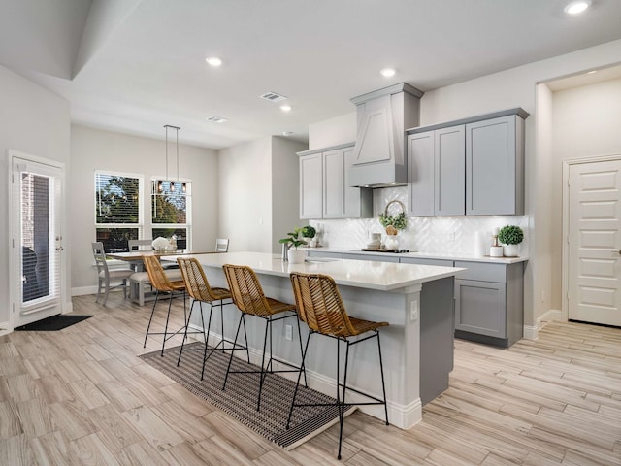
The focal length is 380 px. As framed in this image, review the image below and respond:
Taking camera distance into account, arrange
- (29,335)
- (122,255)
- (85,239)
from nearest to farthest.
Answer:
(29,335) → (122,255) → (85,239)

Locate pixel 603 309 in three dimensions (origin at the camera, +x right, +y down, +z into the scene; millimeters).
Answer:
(3578, 932, 4641)

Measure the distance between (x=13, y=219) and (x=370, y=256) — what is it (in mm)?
4417

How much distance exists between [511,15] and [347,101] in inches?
97.3

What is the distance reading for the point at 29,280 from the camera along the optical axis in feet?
15.9

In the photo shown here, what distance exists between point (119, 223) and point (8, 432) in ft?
18.7

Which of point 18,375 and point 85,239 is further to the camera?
point 85,239

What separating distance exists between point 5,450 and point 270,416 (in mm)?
1489

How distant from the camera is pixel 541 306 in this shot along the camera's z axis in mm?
4680

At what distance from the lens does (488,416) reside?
2.51 m

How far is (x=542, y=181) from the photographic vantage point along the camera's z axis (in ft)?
14.7

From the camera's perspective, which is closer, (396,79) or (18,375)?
(18,375)

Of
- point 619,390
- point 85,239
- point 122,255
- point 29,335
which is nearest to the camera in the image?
point 619,390

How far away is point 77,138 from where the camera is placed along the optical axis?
6.89m

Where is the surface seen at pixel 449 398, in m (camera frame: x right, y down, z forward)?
(1.01, 1.20, 2.75)

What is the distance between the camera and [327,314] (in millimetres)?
2209

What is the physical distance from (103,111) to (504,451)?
261 inches

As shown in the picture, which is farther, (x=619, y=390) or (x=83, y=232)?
(x=83, y=232)

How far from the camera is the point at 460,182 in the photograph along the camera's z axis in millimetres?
4395

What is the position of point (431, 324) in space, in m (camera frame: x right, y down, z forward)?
(0.84, 0.64, 2.64)

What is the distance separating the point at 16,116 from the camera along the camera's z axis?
462 cm

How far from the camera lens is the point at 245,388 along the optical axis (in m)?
2.93

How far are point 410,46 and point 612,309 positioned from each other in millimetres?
3921
